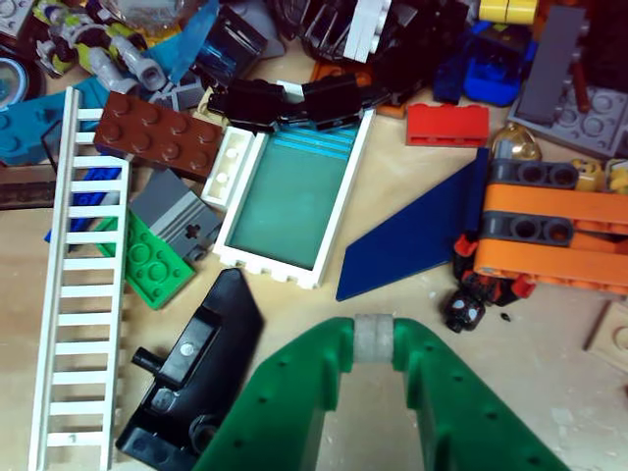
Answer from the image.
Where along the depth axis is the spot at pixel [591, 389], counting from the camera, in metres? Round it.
It's 0.08 metres away.

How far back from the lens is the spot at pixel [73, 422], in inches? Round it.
Close to 3 inches.

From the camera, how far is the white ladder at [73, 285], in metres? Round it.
Roughly 0.10 metres.

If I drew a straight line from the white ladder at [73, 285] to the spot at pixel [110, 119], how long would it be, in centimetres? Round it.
About 5 centimetres.

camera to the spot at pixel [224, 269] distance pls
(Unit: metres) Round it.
That's 0.09 metres.

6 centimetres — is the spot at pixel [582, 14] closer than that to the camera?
no

